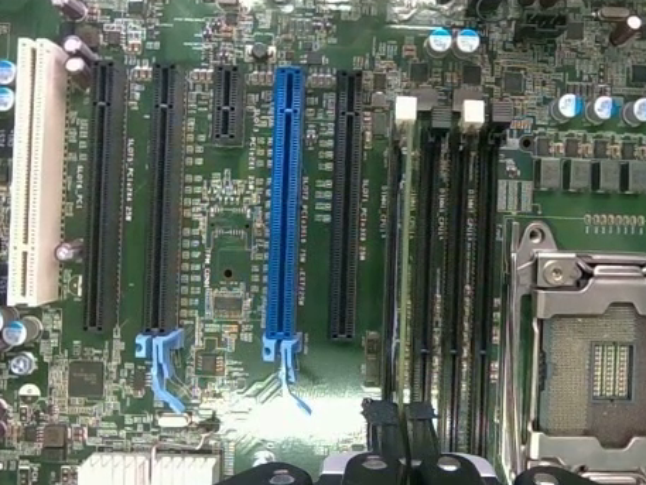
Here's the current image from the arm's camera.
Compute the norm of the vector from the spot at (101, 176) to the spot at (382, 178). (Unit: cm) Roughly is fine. 10
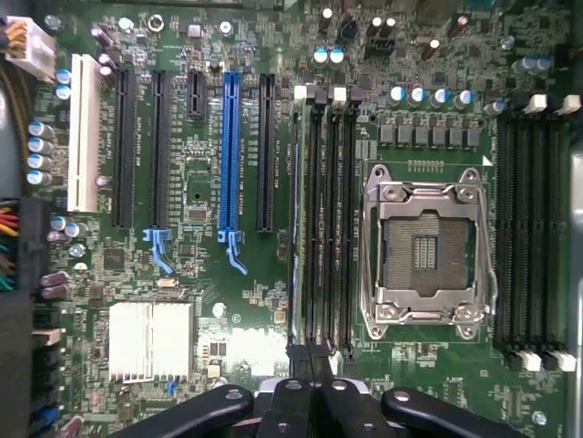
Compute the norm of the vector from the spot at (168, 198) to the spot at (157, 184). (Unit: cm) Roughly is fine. 1
